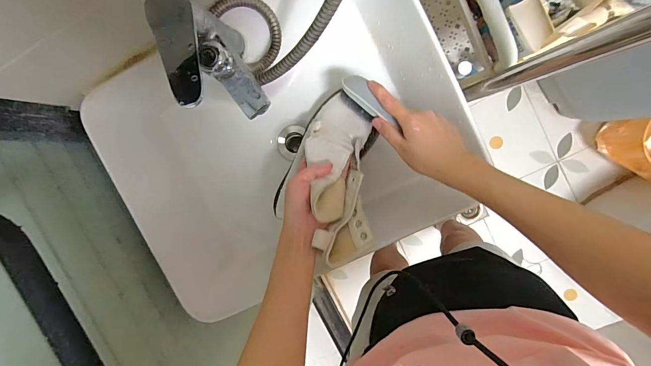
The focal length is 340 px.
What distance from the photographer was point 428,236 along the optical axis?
1.217 meters

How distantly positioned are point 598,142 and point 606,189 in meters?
0.183

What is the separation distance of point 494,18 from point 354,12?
21.8 centimetres

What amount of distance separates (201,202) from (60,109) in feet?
0.758

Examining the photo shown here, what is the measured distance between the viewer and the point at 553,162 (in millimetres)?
1133

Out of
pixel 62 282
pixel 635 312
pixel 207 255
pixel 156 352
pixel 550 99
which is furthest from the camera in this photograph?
pixel 550 99

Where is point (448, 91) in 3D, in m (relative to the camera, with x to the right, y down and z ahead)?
(0.154, -0.114, 0.427)

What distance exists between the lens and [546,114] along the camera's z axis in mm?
1096

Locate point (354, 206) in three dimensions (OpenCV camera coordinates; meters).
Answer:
(0.038, 0.030, 0.442)

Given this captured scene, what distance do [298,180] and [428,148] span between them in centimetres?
16.0

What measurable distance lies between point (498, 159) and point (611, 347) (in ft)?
2.938

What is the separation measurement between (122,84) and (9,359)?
14.03 inches

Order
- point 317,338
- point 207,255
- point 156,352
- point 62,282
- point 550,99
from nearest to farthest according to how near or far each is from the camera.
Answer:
point 62,282 → point 156,352 → point 207,255 → point 550,99 → point 317,338

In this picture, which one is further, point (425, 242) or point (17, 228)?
point (425, 242)

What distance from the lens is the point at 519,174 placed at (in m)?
1.158

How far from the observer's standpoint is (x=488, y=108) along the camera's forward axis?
45.01 inches

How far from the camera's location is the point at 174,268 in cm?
50.1

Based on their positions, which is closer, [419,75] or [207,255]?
[419,75]

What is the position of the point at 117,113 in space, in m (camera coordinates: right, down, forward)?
(-0.301, -0.101, 0.492)

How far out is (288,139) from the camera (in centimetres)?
56.6

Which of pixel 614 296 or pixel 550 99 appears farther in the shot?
pixel 550 99

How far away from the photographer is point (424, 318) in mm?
424

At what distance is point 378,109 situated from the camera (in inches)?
16.94
